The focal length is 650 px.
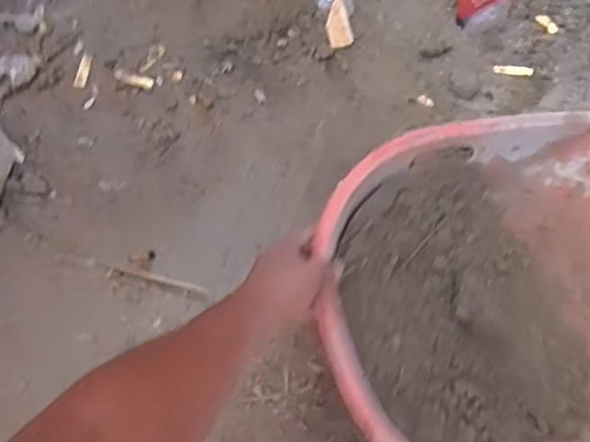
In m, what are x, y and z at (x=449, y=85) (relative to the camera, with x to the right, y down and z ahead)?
(0.237, -0.209, 0.973)

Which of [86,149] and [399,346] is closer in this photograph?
[399,346]

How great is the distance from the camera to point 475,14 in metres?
1.004

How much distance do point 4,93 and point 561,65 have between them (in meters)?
0.831

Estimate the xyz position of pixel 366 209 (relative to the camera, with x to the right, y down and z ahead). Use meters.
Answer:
(0.083, -0.015, 0.752)

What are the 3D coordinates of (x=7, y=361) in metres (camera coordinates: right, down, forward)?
(-0.329, 0.157, 0.761)

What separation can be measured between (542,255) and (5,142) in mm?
693

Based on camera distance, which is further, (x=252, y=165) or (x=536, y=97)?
(x=536, y=97)

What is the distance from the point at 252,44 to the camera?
0.972m

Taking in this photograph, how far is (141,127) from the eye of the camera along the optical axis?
90.0cm

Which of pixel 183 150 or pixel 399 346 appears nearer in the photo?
pixel 399 346

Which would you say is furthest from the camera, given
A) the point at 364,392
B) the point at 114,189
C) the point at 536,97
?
the point at 536,97

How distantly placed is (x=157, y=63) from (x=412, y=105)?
0.386 meters

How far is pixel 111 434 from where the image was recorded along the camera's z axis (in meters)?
0.382

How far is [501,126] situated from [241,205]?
34.5 centimetres

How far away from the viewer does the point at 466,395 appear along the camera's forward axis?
769 millimetres

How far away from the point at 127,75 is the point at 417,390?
1.915ft

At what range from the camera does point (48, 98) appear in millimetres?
907

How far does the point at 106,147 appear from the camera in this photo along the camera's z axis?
2.905ft

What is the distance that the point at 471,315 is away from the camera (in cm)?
74.8

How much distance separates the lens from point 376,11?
102.5 cm

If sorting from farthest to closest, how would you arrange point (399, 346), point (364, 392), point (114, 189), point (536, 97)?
1. point (536, 97)
2. point (114, 189)
3. point (399, 346)
4. point (364, 392)

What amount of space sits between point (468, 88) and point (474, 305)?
381mm
